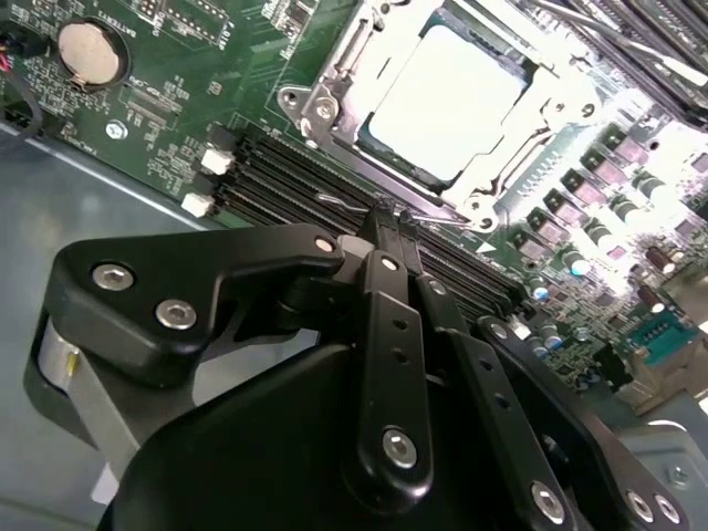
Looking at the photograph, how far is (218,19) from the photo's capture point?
148 mm

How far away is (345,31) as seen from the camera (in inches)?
5.73

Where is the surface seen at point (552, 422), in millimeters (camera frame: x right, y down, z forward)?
(44, 35, 96)

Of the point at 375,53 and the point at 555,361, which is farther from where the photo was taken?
the point at 555,361

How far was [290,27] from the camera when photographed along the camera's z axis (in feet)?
0.486

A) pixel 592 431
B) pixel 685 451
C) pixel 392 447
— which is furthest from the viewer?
pixel 685 451

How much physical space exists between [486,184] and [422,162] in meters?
0.029

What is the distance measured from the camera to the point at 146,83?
0.523 ft

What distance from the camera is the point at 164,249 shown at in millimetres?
83

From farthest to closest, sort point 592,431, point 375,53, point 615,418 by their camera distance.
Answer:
1. point 615,418
2. point 375,53
3. point 592,431

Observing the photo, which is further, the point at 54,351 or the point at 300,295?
the point at 300,295

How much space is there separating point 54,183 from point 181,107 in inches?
2.15

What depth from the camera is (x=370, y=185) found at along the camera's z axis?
0.581 feet

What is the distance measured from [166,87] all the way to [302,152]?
0.054 meters

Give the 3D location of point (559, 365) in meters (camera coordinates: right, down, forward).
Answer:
(0.110, 0.054, 0.232)

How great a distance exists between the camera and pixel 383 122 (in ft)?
0.515

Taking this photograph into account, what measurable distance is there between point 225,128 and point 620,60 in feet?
0.453

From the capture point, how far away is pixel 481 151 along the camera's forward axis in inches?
6.41

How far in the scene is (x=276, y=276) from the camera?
3.85 inches

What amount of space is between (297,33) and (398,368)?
0.405 feet

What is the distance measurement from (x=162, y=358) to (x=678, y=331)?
22.9 cm

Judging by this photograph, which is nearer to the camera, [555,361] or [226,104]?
[226,104]

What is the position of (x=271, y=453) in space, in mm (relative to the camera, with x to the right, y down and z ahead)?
(-11, 27, 61)
